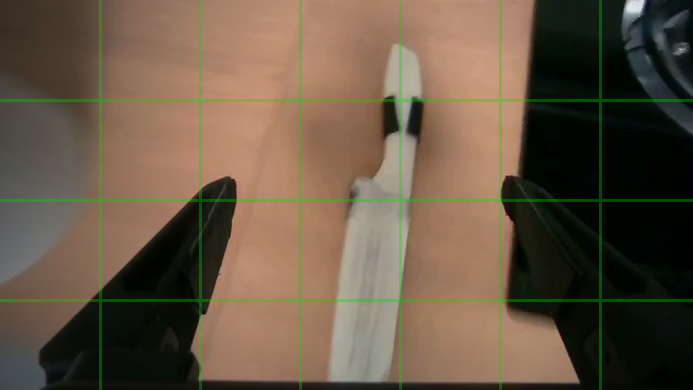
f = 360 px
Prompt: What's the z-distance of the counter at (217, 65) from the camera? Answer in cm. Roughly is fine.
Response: Around 32 cm

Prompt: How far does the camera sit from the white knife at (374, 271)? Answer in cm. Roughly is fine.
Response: Around 25 cm

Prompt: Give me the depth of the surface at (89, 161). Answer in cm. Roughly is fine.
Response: Around 30 cm

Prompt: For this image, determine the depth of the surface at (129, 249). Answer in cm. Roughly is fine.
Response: Around 28 cm

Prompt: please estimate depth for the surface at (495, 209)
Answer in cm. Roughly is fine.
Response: Around 28 cm

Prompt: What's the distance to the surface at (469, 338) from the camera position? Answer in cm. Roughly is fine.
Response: Around 25 cm

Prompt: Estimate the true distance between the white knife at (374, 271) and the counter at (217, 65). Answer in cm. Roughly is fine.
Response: Around 23 cm

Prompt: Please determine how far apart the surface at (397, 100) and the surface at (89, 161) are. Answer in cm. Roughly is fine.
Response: Around 26 cm

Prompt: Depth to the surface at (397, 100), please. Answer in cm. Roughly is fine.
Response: Around 29 cm

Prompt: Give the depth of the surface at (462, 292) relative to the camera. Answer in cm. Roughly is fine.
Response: Around 26 cm

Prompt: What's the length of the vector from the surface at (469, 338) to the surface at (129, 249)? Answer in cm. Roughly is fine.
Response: Around 27 cm

